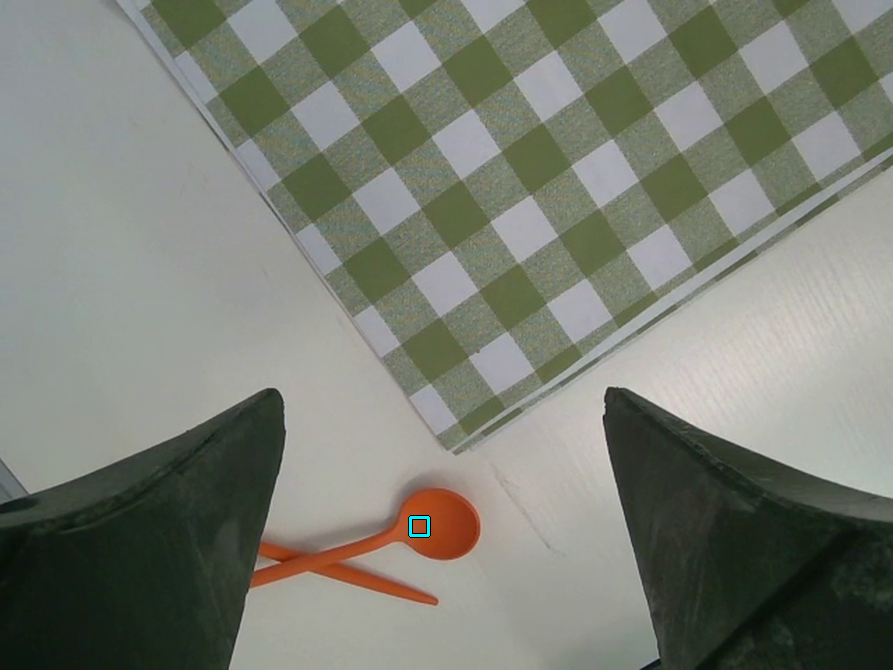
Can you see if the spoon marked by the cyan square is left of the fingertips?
Yes.

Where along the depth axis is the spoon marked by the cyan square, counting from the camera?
The depth is 291 mm.

